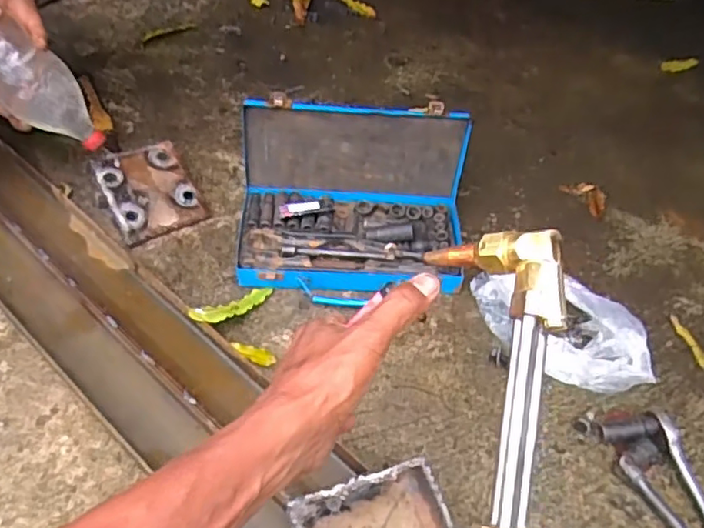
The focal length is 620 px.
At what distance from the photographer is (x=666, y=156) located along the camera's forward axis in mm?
1040

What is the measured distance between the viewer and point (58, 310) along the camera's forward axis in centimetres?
75.5

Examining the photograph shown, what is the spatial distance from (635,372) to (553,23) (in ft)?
2.896

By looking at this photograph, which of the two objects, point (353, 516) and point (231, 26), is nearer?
point (353, 516)

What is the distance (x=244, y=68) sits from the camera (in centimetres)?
111.2

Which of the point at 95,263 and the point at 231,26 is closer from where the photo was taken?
the point at 95,263

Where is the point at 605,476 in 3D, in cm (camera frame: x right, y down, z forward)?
(27.3, 22.9, 66.3)

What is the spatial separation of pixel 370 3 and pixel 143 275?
32.03 inches

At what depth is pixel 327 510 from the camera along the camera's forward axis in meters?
0.572

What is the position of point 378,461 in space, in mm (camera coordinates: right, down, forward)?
(28, 212, 663)

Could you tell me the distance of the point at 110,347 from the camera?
72.2 cm

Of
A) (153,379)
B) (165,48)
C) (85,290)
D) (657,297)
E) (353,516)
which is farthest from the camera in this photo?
(165,48)

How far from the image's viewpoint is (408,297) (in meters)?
0.391

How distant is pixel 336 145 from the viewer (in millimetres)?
823

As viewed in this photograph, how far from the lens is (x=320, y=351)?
0.371 m

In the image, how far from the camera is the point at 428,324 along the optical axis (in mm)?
782

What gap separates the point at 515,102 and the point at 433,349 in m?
0.566

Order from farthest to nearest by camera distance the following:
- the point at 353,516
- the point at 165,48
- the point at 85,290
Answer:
the point at 165,48
the point at 85,290
the point at 353,516

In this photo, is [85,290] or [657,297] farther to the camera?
[657,297]

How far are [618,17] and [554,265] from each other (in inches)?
49.27

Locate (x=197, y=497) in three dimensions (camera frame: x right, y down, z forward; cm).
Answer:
(-7.3, 11.0, 29.0)

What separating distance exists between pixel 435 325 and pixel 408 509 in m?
0.260

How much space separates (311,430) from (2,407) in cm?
50.0
